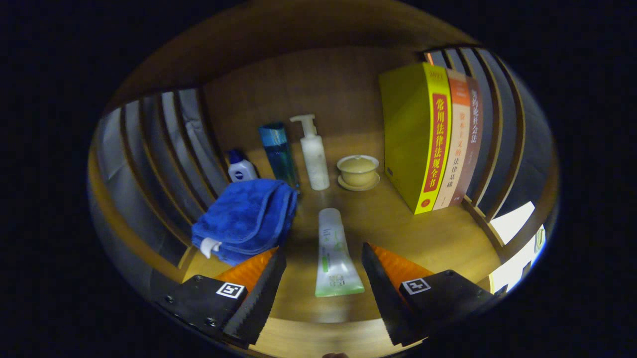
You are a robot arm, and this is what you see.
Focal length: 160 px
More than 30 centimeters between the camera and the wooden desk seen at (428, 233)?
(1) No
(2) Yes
(1)
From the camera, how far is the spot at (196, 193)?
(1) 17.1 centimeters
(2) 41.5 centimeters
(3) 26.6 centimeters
(3)
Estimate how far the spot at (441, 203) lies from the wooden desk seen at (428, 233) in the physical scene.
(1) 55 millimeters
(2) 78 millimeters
(2)
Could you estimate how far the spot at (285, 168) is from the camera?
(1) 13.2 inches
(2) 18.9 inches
(1)
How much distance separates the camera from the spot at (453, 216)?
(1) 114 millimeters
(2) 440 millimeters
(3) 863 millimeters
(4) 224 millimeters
(4)
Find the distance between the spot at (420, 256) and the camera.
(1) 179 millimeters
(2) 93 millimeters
(1)
